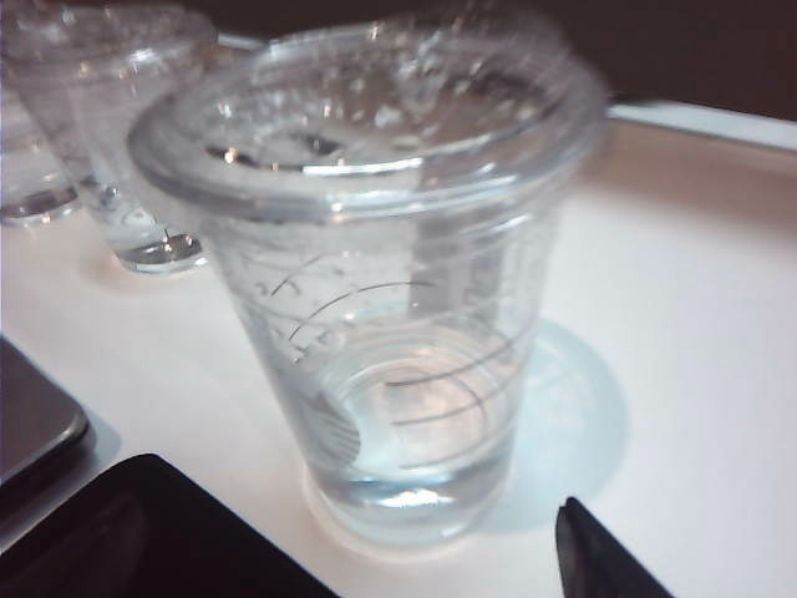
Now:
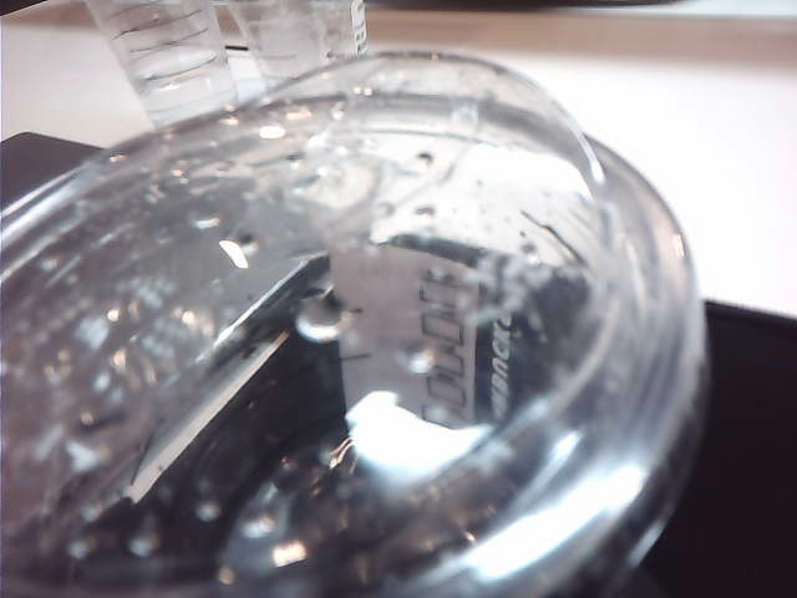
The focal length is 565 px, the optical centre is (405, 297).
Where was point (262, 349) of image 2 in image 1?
out of view
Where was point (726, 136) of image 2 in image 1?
[644, 336]
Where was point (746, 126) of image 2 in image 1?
[674, 322]
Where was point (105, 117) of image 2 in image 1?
out of view
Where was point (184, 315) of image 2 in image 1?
out of view
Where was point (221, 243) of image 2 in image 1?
out of view
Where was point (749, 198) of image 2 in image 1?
[643, 465]
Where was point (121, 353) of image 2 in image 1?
out of view
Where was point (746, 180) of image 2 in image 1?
[649, 426]
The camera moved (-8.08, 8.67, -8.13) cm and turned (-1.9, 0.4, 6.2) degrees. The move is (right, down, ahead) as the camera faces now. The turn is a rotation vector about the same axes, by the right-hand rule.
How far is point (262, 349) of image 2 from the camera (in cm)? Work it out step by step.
Match in image 1: out of view, so can't triangulate
Estimated depth ≈ 22.6 cm
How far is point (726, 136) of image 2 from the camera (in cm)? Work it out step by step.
Match in image 1: (644, 336)
Lens distortion: small
With the camera's turn undone = (644, 336) rotated by (1.9, -0.4, -6.2) degrees = (641, 291)
Disparity in y = 291 − 136 = 155 px
Pixels from centre = 291 − 297 = -6 px
Depth = (focal length × move down − pixels from centre × move ahead) ÷ disparity = (565 × 8.67 − (-6) × (-8.13)) ÷ 155 = (4898.55 − 48.78) ÷ 155 = 4849.77 ÷ 155 = 31.3 cm
